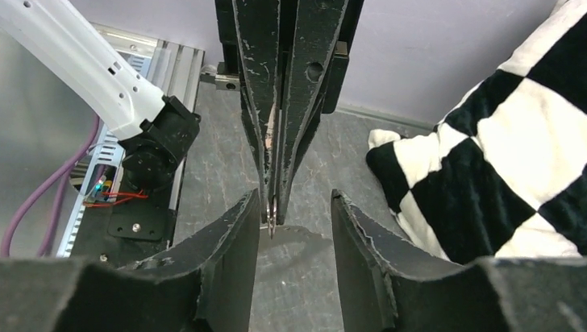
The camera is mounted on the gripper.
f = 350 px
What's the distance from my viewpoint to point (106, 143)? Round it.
~53 cm.
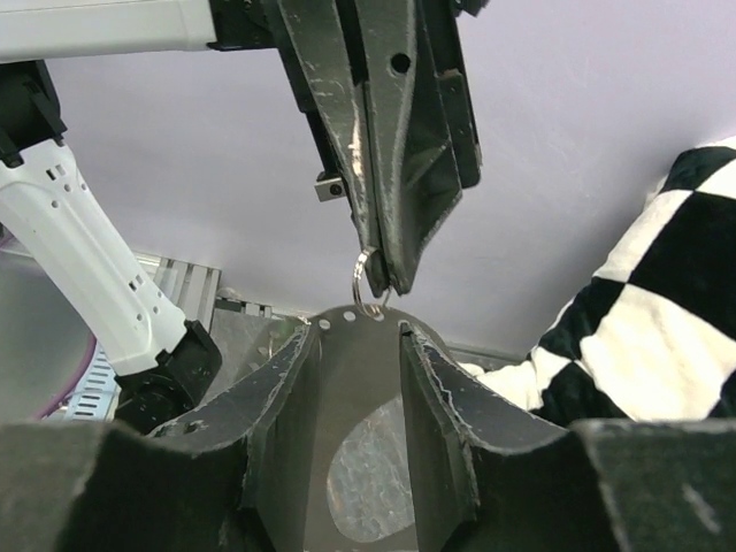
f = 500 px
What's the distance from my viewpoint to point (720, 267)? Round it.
~57 cm.
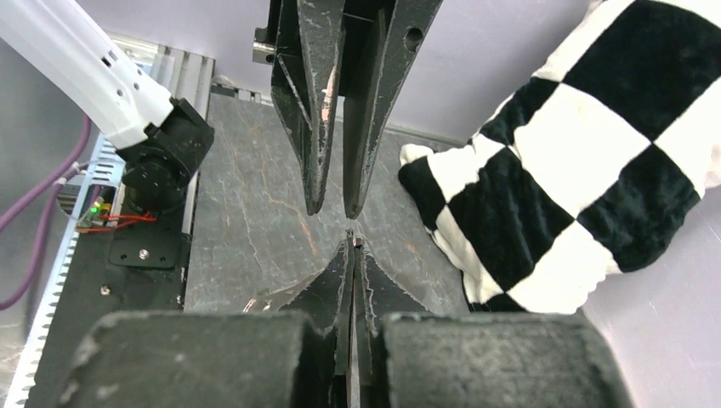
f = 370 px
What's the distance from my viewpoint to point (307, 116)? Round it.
~17 cm.
